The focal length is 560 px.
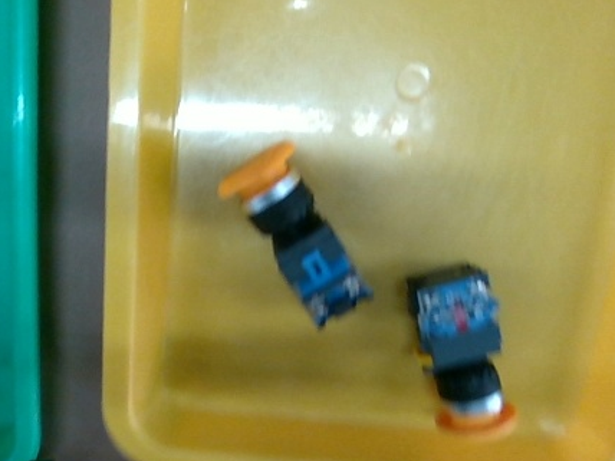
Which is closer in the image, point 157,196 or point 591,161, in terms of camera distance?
point 157,196

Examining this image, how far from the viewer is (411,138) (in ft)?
0.890

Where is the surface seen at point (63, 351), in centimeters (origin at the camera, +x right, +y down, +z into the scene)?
(-12.7, 6.3, 27.7)

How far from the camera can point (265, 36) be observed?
0.856ft

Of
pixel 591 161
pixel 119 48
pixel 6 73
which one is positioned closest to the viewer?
pixel 119 48

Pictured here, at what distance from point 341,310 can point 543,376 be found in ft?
0.402

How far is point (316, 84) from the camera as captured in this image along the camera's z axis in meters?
0.265

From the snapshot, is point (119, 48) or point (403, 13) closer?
point (119, 48)

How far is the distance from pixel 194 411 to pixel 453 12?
9.06 inches

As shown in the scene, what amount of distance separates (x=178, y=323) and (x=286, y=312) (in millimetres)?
55

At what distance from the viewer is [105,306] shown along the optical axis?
0.246 m

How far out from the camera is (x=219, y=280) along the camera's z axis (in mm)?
276

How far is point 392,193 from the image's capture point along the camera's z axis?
0.275m

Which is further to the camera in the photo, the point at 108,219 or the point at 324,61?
the point at 324,61

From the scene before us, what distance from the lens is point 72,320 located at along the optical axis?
0.275 metres

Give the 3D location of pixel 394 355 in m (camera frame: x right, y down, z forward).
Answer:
(0.044, 0.065, 0.287)

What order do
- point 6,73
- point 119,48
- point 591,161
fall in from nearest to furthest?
point 119,48, point 6,73, point 591,161

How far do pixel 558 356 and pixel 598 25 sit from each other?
0.522 ft

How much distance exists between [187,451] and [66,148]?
159mm

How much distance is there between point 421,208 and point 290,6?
11.2 centimetres

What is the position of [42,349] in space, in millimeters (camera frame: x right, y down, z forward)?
(-139, 62, 276)

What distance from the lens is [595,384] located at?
0.945ft

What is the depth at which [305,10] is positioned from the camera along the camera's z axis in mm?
260
